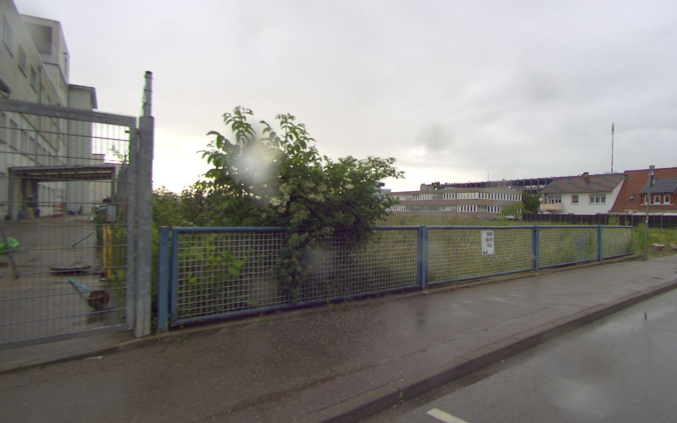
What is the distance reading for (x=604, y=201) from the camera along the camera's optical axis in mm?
62250

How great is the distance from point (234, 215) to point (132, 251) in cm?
206

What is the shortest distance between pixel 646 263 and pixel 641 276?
3802 millimetres

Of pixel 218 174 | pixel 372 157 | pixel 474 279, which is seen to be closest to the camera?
pixel 218 174

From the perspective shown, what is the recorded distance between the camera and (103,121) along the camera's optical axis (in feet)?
13.8

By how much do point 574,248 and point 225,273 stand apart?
10.4 m

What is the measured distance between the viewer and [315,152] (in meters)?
6.25

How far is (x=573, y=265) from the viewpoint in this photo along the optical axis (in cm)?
1104

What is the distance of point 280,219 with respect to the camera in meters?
5.55

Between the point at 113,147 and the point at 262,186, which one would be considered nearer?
the point at 262,186

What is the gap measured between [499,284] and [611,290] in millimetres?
1953

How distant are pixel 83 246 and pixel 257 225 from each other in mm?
1967

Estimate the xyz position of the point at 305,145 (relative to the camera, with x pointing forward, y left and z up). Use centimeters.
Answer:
(619, 46, 90)

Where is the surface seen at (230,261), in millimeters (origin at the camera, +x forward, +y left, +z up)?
(5156, 1263, -562)

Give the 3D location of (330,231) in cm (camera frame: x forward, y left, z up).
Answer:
(641, 11, -28)

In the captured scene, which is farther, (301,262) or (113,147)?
(113,147)

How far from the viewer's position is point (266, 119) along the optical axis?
585 centimetres

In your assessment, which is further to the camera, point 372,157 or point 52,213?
point 52,213

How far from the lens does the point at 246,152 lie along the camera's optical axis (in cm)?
598

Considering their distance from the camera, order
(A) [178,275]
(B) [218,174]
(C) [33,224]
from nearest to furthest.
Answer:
(C) [33,224], (A) [178,275], (B) [218,174]

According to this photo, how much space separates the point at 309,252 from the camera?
18.5ft

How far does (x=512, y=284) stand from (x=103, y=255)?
682 cm

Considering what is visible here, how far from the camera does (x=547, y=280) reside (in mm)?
8710
